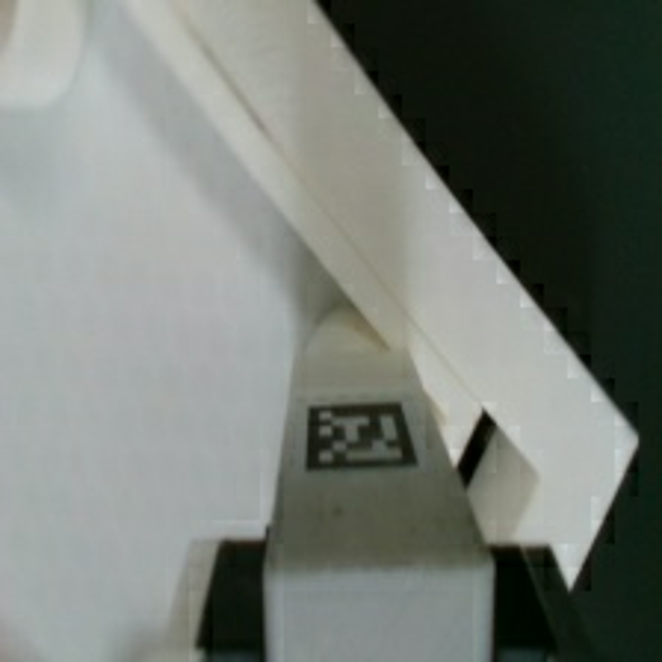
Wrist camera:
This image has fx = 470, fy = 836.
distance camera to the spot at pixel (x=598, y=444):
127 millimetres
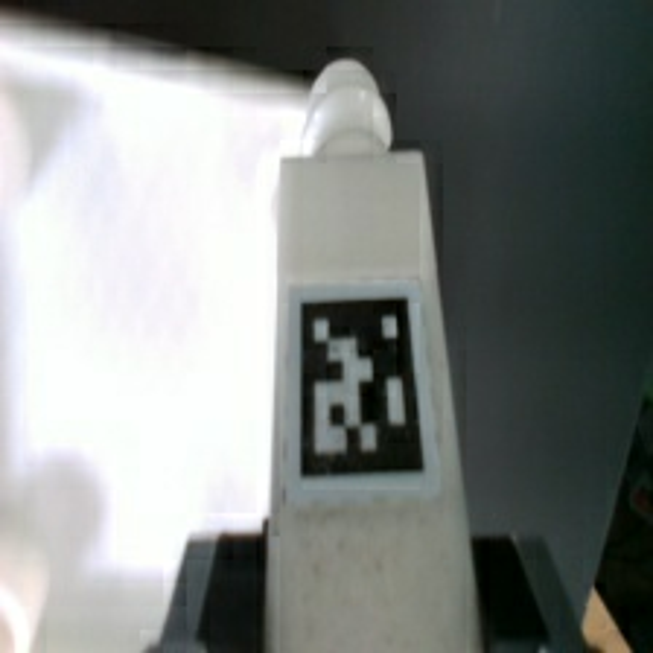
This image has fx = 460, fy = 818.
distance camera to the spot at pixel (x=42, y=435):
195 millimetres
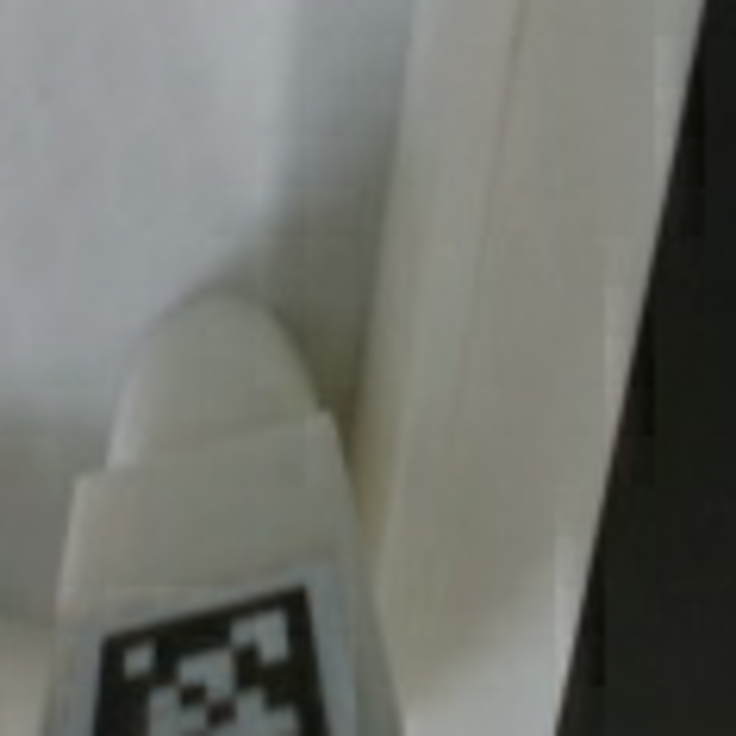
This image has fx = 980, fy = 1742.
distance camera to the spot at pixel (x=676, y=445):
160 millimetres
